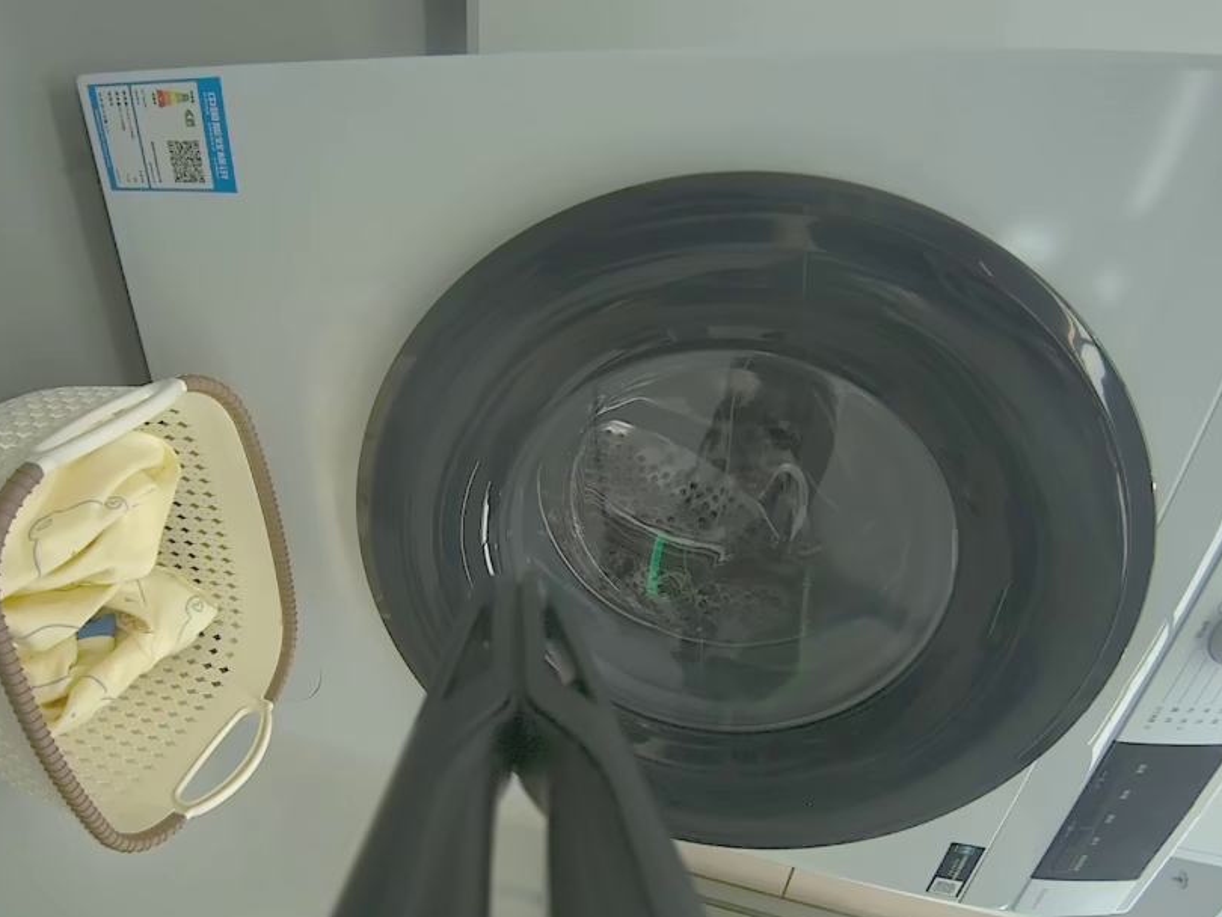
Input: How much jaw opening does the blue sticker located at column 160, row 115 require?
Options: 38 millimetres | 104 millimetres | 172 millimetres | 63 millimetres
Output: 63 millimetres
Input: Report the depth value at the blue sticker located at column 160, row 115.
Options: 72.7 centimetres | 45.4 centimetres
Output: 45.4 centimetres
